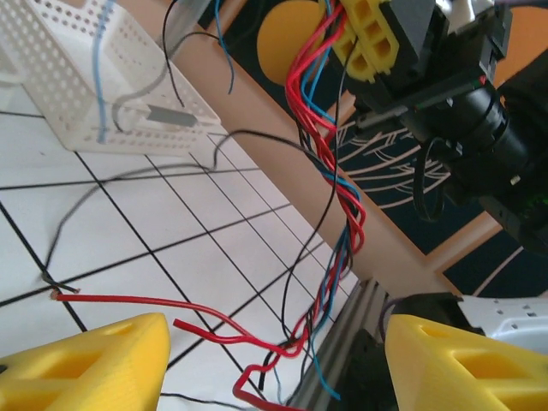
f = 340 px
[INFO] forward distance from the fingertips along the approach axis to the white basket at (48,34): 0.314 m
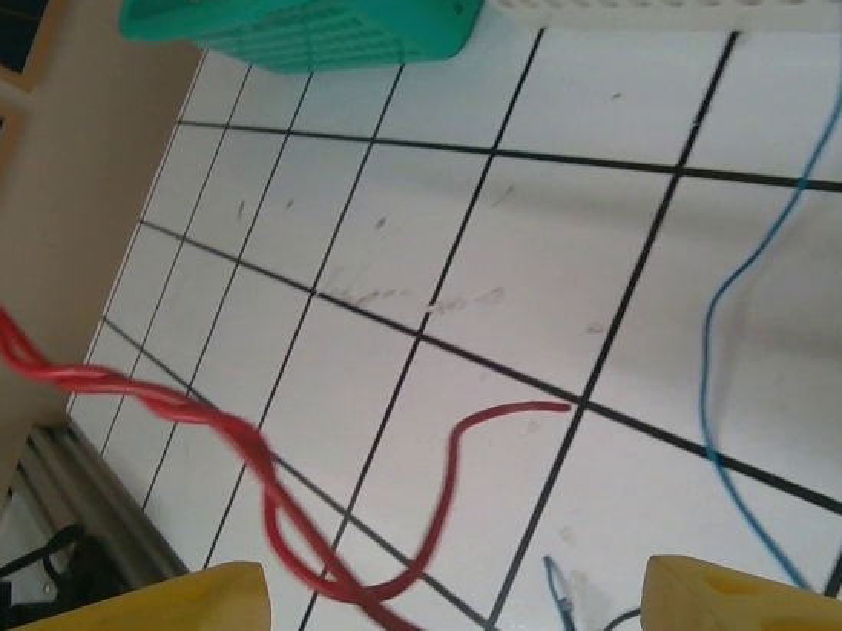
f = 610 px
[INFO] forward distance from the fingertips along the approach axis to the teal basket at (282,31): 0.316 m
